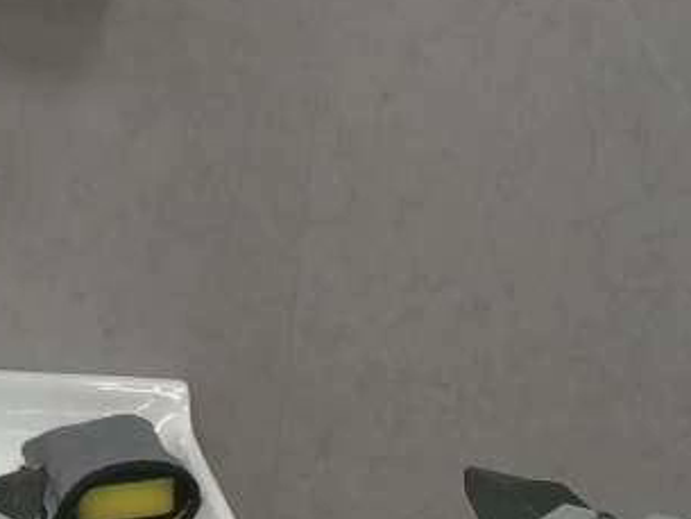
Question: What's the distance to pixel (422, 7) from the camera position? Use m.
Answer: 0.783 meters.

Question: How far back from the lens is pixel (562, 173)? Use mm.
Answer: 843 millimeters.

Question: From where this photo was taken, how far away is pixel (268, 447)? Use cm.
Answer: 78.8 centimeters.

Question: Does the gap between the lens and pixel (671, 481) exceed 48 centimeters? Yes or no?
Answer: Yes.

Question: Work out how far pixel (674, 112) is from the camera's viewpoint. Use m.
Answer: 0.870 meters.

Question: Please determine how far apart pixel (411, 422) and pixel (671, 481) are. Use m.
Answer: 0.284 meters.

